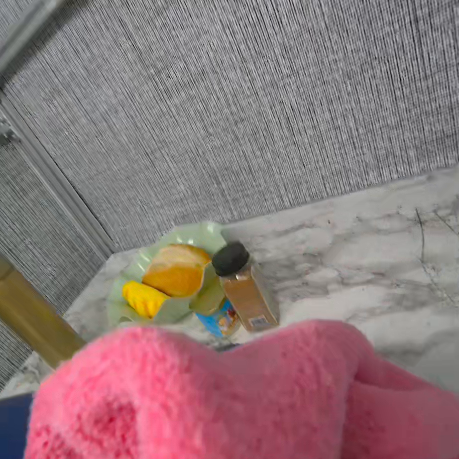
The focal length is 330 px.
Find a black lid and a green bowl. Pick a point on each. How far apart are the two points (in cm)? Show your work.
Black lid: pixel (230, 259), depth ≈ 37.6 cm
Green bowl: pixel (200, 234), depth ≈ 59.6 cm
Gap across the image ≈ 5.8 cm
Depth gap = 59.6 − 37.6 = 22.0 cm
Total distance = √(gap across the image² + depth gap²) = √(5.8² + 22.0²) = 22.8 cm
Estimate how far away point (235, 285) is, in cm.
38.0
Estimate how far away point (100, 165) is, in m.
0.797
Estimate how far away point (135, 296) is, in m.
0.527
